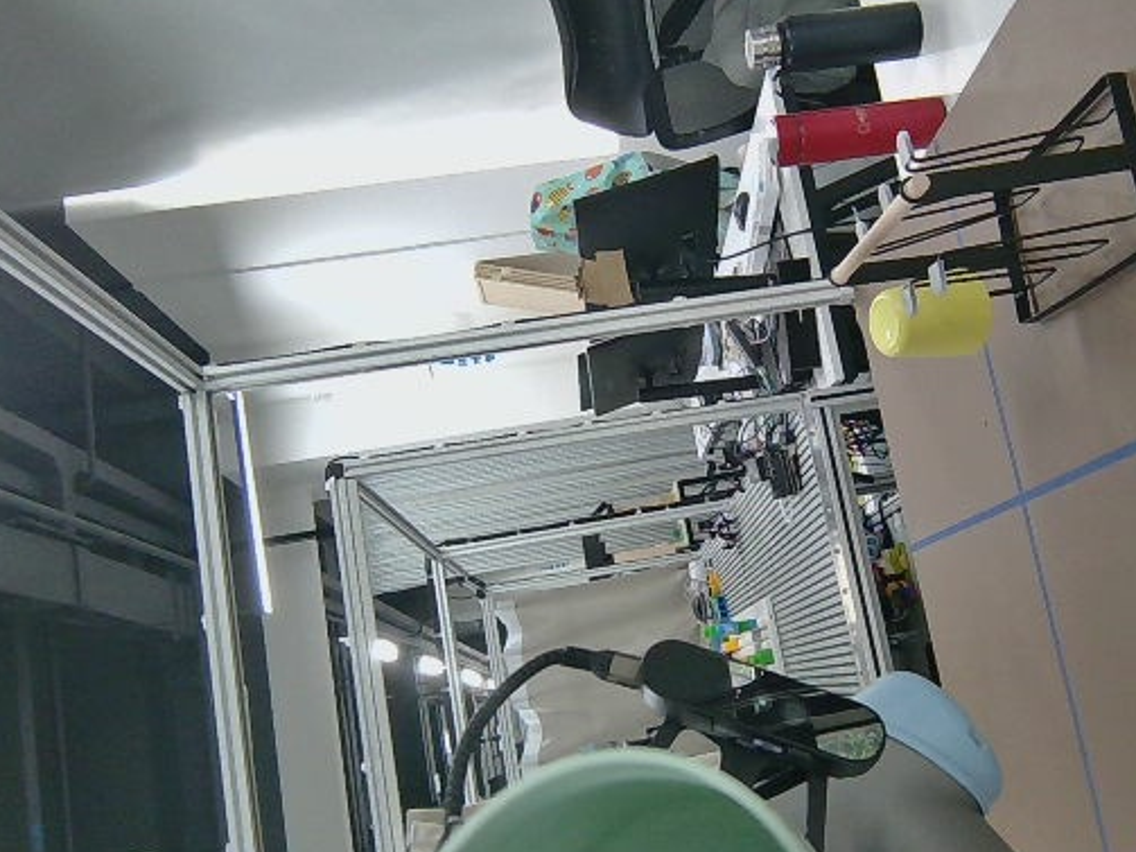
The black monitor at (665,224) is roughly 0.31 m across.
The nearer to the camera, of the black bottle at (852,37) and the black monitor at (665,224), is the black bottle.
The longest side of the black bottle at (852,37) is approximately 0.23 m.
